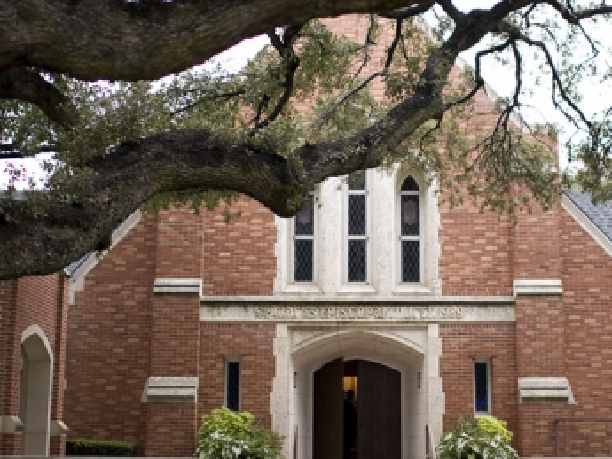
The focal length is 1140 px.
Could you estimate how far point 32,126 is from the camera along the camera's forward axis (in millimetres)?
12096

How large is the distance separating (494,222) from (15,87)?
43.1 feet

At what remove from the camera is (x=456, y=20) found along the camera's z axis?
13321mm

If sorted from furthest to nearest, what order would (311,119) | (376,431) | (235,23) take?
(376,431)
(311,119)
(235,23)

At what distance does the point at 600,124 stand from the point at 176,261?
8833mm

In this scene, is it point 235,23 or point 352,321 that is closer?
point 235,23

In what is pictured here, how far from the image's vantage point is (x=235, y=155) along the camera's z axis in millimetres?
9387

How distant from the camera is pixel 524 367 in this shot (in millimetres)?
20424

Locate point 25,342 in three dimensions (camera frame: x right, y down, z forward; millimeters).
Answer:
(-4804, 1944, 19979)

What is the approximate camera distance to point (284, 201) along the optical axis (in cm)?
981

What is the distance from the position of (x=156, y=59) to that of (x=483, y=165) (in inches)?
422

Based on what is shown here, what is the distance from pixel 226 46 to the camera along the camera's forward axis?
6.84 m

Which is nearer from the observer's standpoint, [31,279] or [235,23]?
[235,23]

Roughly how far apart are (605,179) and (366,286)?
6183 mm

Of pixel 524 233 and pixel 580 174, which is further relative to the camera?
pixel 524 233

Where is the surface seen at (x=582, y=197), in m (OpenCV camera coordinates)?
(6.65, -0.76, 27.20)

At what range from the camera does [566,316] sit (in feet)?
69.1

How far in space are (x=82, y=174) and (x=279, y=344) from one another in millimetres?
12627

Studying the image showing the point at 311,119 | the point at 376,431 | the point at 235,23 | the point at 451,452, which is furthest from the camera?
the point at 376,431

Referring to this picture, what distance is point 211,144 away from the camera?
9.32m

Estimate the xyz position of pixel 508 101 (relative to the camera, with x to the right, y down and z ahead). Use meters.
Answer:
(3.27, -2.06, 18.29)

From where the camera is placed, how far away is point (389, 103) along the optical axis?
18263 millimetres

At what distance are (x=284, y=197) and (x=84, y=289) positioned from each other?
41.8 ft
